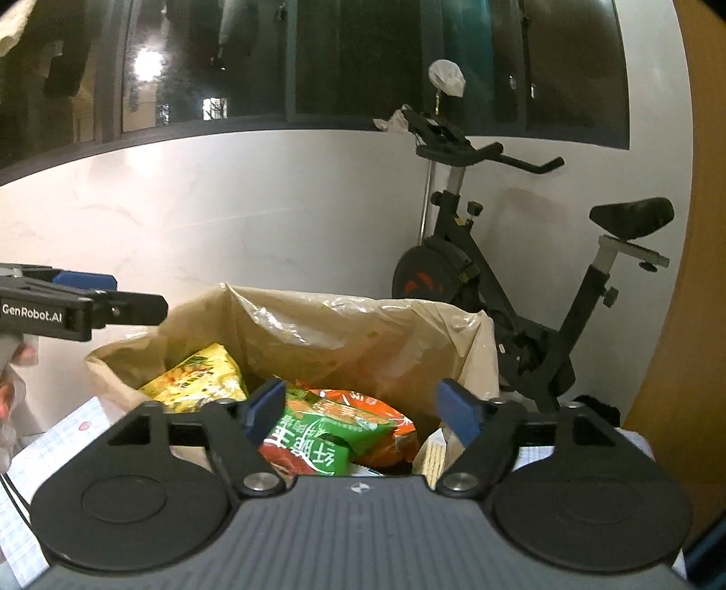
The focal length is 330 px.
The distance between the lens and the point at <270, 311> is 35.3 centimeters.
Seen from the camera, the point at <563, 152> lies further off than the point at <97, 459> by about 88.3 centimeters.
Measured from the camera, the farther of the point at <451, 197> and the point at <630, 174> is the point at <451, 197>.
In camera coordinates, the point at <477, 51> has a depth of 127.6 centimeters.
